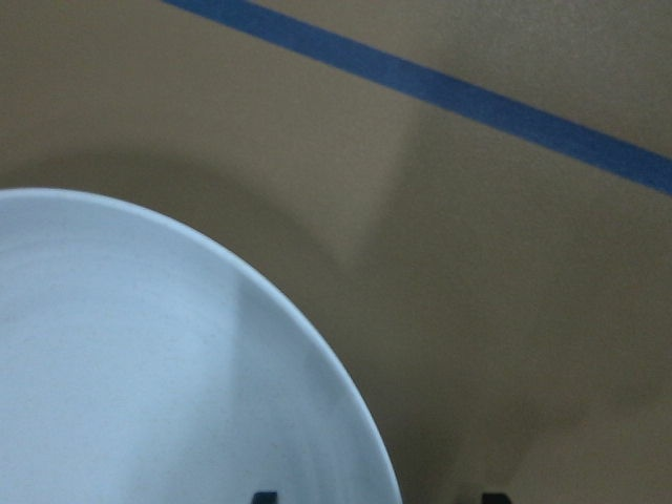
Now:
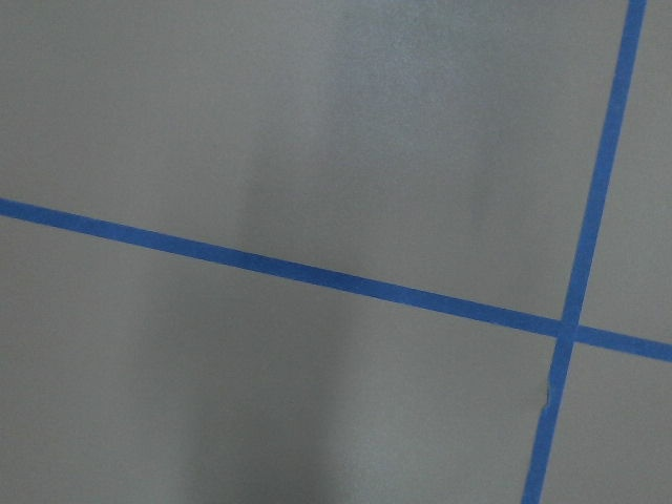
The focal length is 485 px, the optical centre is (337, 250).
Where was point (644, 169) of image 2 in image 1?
out of view
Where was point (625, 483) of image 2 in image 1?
out of view
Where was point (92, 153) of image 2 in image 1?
out of view
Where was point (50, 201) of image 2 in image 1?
out of view
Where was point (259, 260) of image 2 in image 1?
[403, 68]
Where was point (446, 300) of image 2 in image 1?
out of view
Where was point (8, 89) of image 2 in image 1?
out of view
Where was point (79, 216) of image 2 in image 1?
out of view
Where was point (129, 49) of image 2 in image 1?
out of view
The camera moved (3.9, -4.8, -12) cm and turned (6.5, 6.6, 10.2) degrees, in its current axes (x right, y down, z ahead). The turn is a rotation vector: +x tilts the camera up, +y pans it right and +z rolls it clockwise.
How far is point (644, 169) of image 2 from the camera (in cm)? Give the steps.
Same point in image 1: out of view, so can't triangulate
Depth ≈ 27.7 cm
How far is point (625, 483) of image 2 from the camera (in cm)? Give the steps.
Same point in image 1: out of view, so can't triangulate
Depth ≈ 27.5 cm
